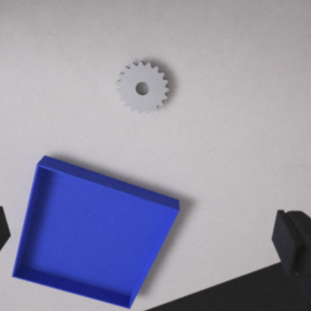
Check which of the surface at 191,210 and the gear near 148,78 is farther from the camera.
Answer:
It would be the surface at 191,210.
Report the point-to-point distance between the tray near 91,232 and the gear near 148,78.
Answer:
8.6 inches
What's the depth of the surface at 31,23 in this frame?
Answer:
It's about 10.8 inches away.
How much further from the camera does the tray near 91,232 appear to be than the surface at 137,46?
Answer:
The tray near 91,232 sits 4.2 inches further back.
How far from the camera would you say the surface at 3,262 is?
Answer:
Its depth is about 16.6 inches.
How far back from the lens is the surface at 270,295?
Answer:
Approximately 57.6 inches.
distance from camera to the surface at 307,101?
Answer:
Depth: 11.4 inches.
